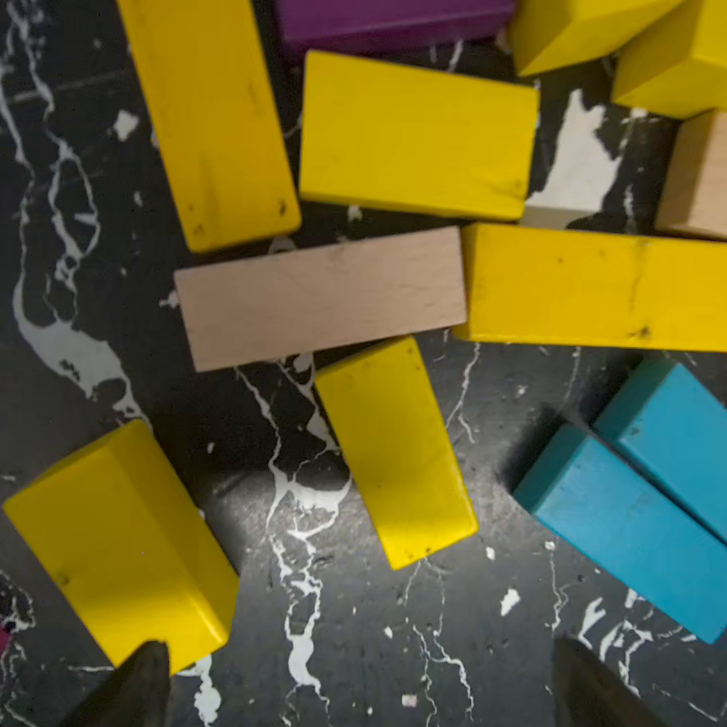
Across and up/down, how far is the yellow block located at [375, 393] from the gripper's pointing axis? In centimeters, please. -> You'd move 0.3cm to the right and 3.0cm up.
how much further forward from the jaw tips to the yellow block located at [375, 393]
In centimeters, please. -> About 5.5cm along the axis.
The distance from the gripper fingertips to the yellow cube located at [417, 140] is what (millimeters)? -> approx 116mm
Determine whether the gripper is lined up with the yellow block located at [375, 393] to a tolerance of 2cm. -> nope
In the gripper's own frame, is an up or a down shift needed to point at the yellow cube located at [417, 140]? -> Shift up.
